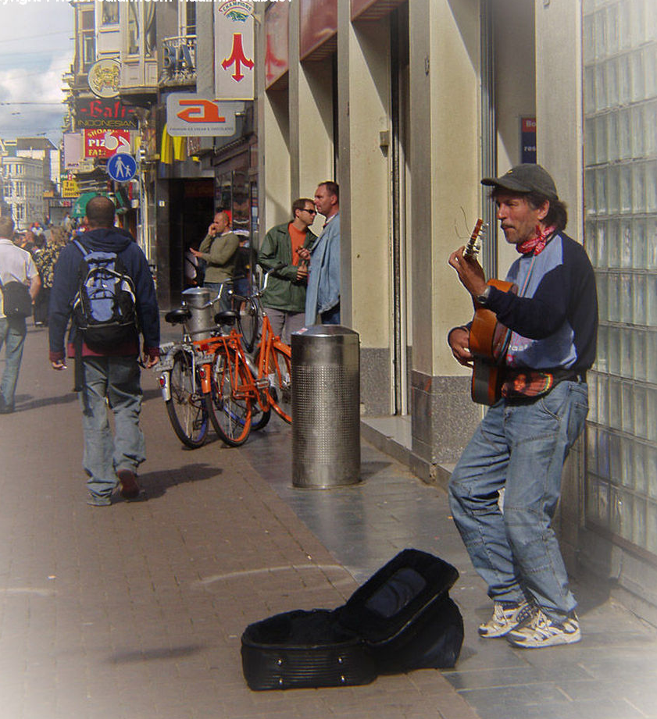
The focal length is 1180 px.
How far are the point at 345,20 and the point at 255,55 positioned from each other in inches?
252

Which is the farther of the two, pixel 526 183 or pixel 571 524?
pixel 571 524

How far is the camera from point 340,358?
8039 mm

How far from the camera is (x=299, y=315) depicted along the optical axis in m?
11.4

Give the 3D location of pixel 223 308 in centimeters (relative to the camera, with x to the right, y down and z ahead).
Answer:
(-138, -67, 1559)

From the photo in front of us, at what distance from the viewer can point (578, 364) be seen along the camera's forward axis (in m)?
4.47

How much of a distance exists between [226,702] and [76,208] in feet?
177

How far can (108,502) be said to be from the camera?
7.71m

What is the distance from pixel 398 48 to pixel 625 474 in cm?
616

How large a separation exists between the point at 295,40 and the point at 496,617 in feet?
32.6

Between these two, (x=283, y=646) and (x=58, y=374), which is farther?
(x=58, y=374)

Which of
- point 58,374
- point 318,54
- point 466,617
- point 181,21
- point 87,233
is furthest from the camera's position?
point 181,21

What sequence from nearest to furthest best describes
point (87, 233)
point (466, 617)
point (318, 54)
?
point (466, 617)
point (87, 233)
point (318, 54)

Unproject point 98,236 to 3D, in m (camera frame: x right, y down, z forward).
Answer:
(-1.49, -0.79, 7.63)

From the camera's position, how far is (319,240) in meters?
10.8

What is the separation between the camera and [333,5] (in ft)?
37.5

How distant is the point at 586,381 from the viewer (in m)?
4.72

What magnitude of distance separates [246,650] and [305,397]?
12.6ft

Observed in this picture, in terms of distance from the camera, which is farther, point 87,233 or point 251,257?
point 251,257

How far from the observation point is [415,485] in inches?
320

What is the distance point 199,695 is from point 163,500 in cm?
369

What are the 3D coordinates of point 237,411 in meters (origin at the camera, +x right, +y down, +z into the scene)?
(-0.78, 0.44, 10.16)

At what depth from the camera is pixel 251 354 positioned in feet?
38.2
